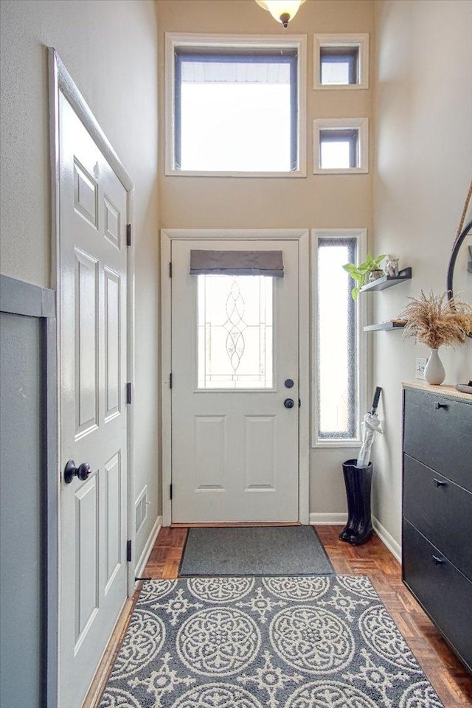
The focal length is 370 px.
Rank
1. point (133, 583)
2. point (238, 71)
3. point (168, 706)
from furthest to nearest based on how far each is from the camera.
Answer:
point (238, 71) → point (133, 583) → point (168, 706)

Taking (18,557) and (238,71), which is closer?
(18,557)

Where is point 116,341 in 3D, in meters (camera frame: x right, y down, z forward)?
(-0.58, -0.06, 1.79)

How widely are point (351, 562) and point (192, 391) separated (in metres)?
1.54

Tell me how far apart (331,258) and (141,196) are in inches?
57.4

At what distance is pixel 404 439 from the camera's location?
6.08ft

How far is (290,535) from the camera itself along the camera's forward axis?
261 cm

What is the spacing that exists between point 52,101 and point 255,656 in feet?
7.22

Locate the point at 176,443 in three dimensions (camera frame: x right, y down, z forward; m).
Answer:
(-0.45, 0.68, 2.78)

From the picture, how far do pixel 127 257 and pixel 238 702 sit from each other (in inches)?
79.8

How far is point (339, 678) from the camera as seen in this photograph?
4.90 feet

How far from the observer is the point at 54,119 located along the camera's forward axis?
3.59 feet

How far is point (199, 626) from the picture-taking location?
5.75 ft

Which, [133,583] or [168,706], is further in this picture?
[133,583]

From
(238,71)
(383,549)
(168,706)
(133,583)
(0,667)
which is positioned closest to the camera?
(0,667)

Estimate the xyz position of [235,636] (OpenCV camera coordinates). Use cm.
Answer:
(0, 130, 169)

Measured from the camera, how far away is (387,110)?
2.56 metres

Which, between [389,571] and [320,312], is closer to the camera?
[389,571]

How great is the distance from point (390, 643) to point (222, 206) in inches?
110

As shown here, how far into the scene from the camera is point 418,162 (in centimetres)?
214

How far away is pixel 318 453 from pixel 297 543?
0.64 m

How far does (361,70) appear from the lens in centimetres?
278

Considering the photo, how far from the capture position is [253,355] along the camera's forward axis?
2.80m
